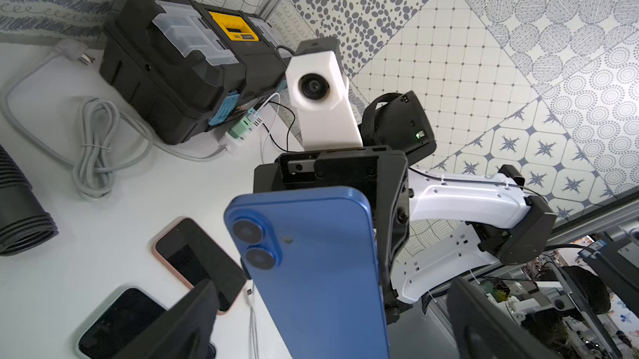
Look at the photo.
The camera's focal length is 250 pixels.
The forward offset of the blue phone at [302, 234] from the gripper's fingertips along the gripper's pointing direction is 0.027 meters.
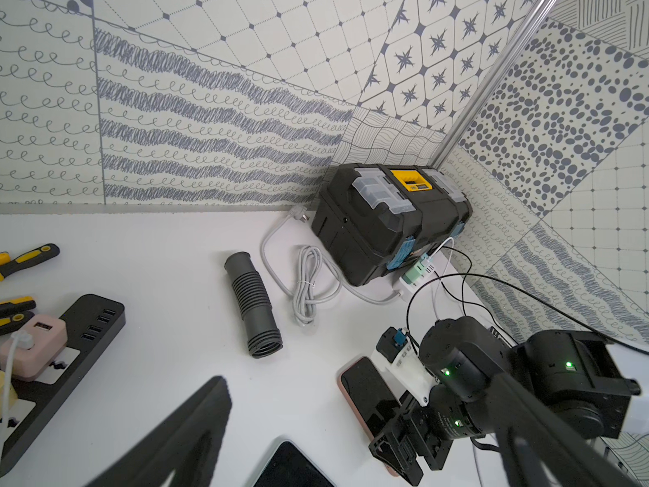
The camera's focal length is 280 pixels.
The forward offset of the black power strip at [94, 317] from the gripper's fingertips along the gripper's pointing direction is 0.189 meters.
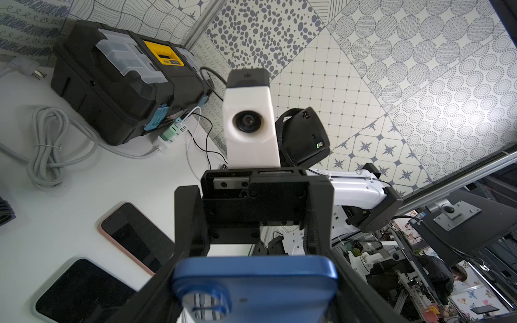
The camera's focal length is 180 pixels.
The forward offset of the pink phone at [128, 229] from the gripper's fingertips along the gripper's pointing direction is 0.204 meters.
